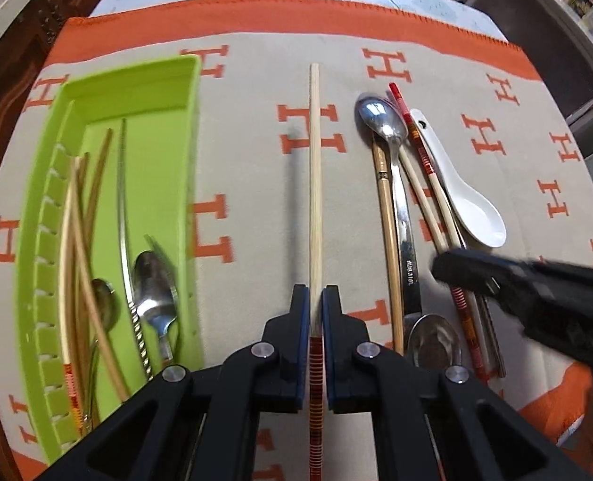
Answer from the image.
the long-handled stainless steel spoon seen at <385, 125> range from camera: 19.7 centimeters.
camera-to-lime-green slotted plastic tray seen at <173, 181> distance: 17.9 centimeters.
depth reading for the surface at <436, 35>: 26.2 centimeters.
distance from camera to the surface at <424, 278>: 18.3 centimeters.
